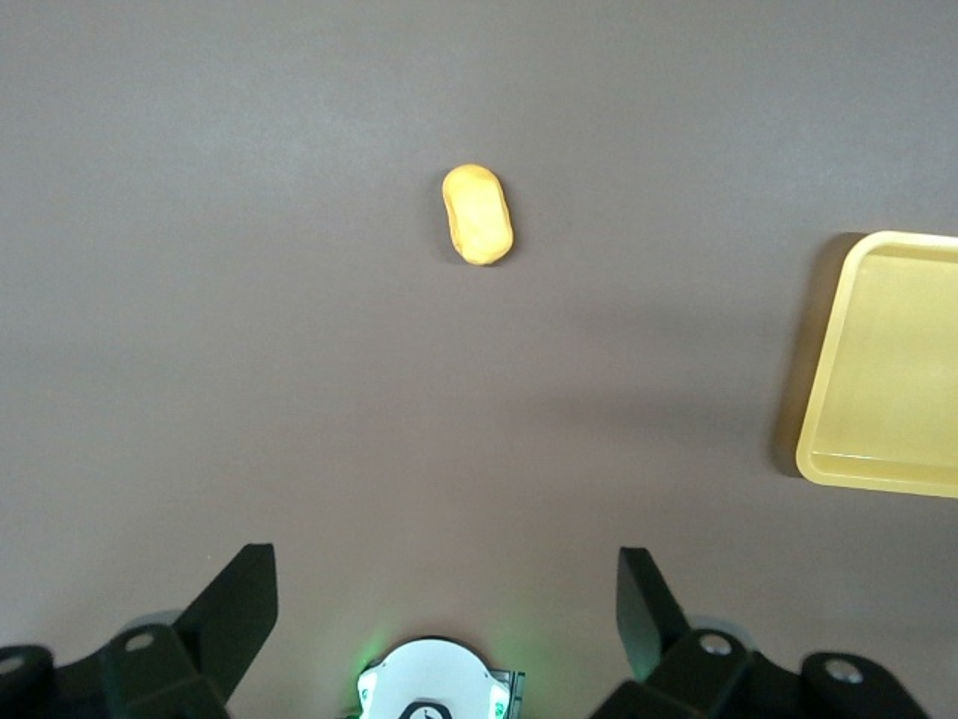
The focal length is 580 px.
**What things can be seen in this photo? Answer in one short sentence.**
A lumpy yellow object, part of a yellow tray, two black gripper fingers and a white rounded device with green lights are on or above a grey surface.

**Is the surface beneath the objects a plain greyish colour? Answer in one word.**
Yes

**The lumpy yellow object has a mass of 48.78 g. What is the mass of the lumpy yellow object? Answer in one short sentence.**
The lumpy yellow object has a mass of 48.78 g.

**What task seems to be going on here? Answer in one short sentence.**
The gripper seems to be getting ready to pick up the lumpy yellow object, perhaps to put it in the tray.

**In the wrist camera image, what side-to-side and up-down translation aligns the tool tip with the potato near (x=479, y=214)?**
0.6 centimetres right, 16.6 centimetres up.

